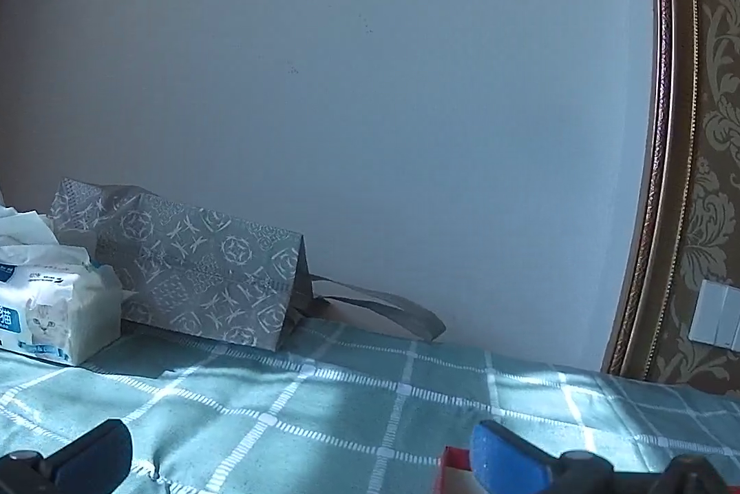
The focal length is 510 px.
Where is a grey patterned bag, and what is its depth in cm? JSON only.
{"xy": [205, 273], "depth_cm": 50.2}
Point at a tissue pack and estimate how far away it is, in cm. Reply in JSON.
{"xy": [56, 313], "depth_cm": 38.8}
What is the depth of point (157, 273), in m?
0.50
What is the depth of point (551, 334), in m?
0.68
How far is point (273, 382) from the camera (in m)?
0.43
